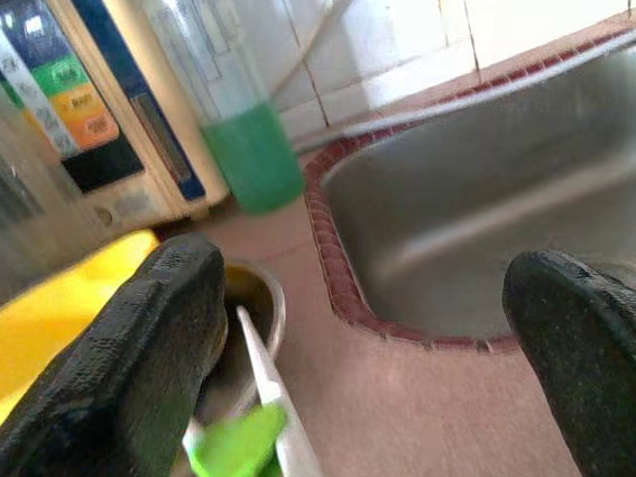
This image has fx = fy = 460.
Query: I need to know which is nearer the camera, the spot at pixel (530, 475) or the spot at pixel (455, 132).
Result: the spot at pixel (530, 475)
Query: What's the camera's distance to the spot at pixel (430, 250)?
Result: 48.7cm
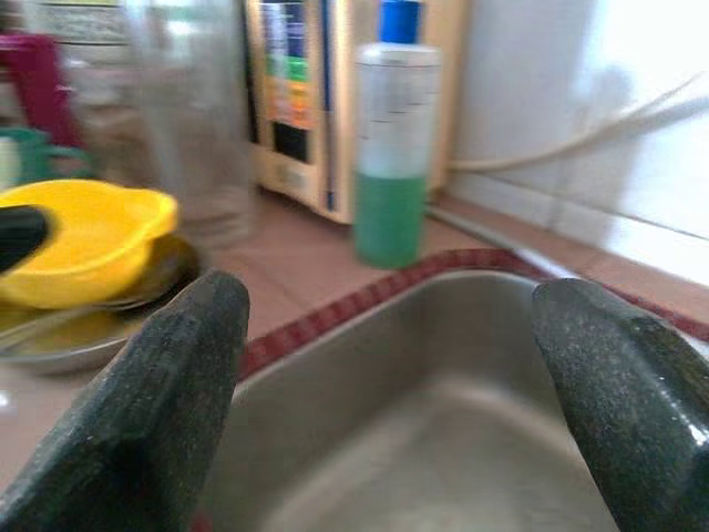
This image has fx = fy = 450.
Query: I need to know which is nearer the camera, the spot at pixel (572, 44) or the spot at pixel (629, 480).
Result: the spot at pixel (629, 480)
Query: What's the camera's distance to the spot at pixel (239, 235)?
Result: 41.8cm
